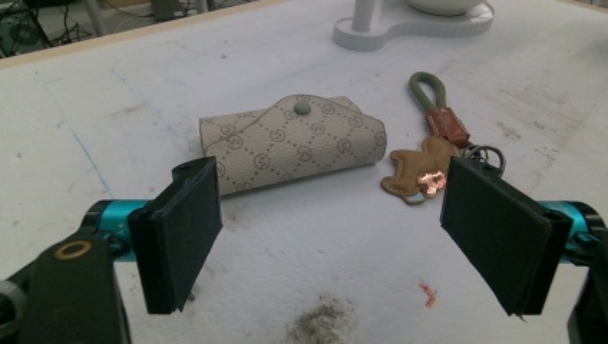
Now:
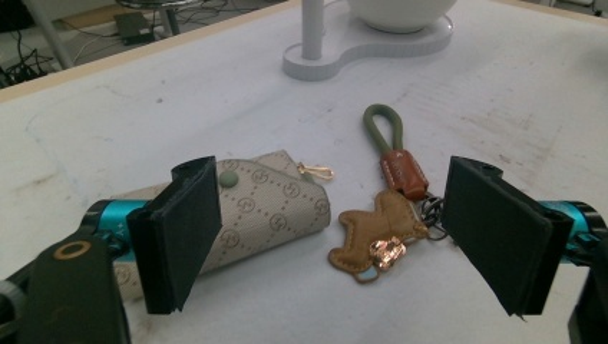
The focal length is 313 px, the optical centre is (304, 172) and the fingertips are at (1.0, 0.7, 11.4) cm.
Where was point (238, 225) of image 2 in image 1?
[312, 143]
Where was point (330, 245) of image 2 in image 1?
[383, 174]
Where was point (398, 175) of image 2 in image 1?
[443, 126]
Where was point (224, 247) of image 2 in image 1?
[299, 160]
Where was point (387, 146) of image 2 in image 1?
[432, 105]
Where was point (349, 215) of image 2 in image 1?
[399, 153]
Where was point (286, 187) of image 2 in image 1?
[350, 118]
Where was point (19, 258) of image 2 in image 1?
[122, 163]
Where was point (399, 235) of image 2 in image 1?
[444, 170]
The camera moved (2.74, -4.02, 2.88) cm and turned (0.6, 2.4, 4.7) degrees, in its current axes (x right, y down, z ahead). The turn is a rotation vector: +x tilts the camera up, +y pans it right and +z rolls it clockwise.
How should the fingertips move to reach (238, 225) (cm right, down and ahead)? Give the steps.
In image 1: (312, 143)
Lens distortion: small
With the camera's turn undone = (312, 143) rotated by (-0.6, -2.4, -4.7) degrees = (297, 146)
Disparity in y = 146 - 225 = -79 px
Pixels from centre = 146 - 172 = -26 px
Depth = (focal length * move down - pixels from centre * move ahead) / disparity = (313 * (-4.02) - (-26) * 2.88) / (-79) = (-1258.26 - (-74.88)) / (-79) = -1183.38 / (-79) = 15.0 cm
Right of the camera = (x - centre x) * depth / focal length = (238 - 304) * 15.0 / 313 = -3.2 cm
Down from the camera = (y - centre y) * depth / focal length = (225 - 172) * 15.0 / 313 = 2.5 cm
Offset = (right, down, depth) - fingertips = (-3.2, 2.5, 15.0) - (1.0, 0.7, 11.4) = (-4.2, 1.8, 3.6) cm
Would closing now pinch that exact spot? no
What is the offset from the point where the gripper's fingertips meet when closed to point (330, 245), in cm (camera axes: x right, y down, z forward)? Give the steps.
In image 1: (383, 174)
Lens distortion: small
With the camera's turn undone = (383, 174) rotated by (-0.6, -2.4, -4.7) degrees = (369, 171)
Disparity in y = 171 - 245 = -74 px
Pixels from centre = 171 - 172 = -1 px
Depth = (focal length * move down - pixels from centre * move ahead) / disparity = (313 * (-4.02) - (-1) * 2.88) / (-74) = (-1258.26 - (-2.88)) / (-74) = -1255.38 / (-74) = 17.0 cm
Right of the camera = (x - centre x) * depth / focal length = (330 - 304) * 17.0 / 313 = 1.4 cm
Down from the camera = (y - centre y) * depth / focal length = (245 - 172) * 17.0 / 313 = 4.0 cm
Offset = (right, down, depth) - fingertips = (1.4, 4.0, 17.0) - (1.0, 0.7, 11.4) = (0.4, 3.3, 5.6) cm
Would closing now pinch that exact spot? no
